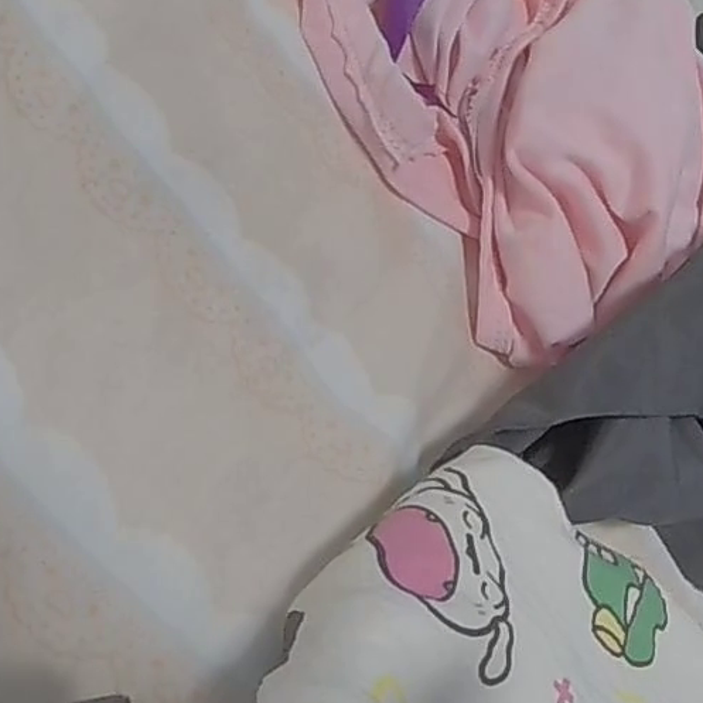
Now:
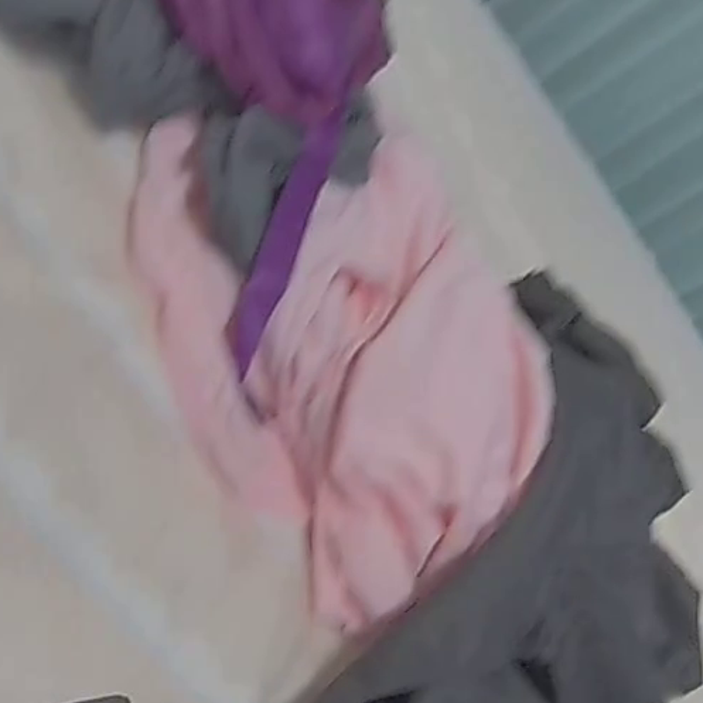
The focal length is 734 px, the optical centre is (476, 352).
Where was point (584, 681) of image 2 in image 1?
out of view
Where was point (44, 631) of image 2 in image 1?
[147, 297]
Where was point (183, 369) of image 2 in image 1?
[325, 34]
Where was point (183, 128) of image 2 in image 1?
out of view
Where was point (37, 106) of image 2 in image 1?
out of view
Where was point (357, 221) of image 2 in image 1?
out of view
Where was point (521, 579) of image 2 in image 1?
out of view
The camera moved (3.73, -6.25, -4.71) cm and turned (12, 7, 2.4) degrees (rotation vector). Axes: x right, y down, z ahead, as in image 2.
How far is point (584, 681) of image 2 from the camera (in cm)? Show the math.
Same point in image 1: out of view, so can't triangulate
Estimated depth ≈ 36.1 cm
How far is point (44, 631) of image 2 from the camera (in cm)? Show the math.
Same point in image 1: (147, 297)
Lens distortion: too large to triangulate
Estimated depth ≈ 19.8 cm
